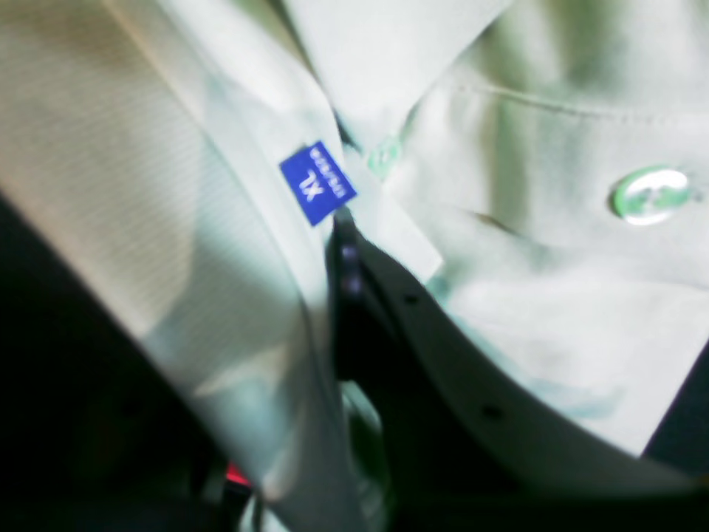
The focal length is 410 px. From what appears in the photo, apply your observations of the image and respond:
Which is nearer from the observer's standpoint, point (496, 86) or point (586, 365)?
point (496, 86)

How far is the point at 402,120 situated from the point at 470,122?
0.022 meters

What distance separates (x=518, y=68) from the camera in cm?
12.6

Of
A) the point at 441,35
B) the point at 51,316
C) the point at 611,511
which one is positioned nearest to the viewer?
the point at 611,511

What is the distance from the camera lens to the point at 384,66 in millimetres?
118

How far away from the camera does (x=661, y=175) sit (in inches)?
5.36

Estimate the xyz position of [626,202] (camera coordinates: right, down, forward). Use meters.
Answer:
(0.085, -0.020, 0.138)

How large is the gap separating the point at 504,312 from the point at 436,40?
0.309 feet

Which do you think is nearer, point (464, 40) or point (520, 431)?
point (520, 431)

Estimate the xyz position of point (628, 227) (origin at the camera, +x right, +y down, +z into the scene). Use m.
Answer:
(0.089, -0.012, 0.143)

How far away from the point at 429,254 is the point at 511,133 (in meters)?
0.045

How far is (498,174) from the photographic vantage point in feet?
0.451

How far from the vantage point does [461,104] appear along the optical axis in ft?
0.432

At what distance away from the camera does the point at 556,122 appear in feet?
0.424

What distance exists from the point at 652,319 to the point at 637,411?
1.76 inches

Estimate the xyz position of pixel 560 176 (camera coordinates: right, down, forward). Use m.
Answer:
(0.064, -0.028, 0.135)

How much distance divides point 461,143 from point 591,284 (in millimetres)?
70

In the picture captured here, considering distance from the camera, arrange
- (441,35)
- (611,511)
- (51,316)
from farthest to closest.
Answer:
(51,316), (441,35), (611,511)

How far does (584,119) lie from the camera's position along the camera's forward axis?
129 mm

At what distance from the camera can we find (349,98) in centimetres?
11.8

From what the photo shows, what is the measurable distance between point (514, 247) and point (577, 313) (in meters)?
0.038

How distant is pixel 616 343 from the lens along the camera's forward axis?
0.166 metres

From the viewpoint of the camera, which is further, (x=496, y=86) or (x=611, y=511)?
(x=496, y=86)
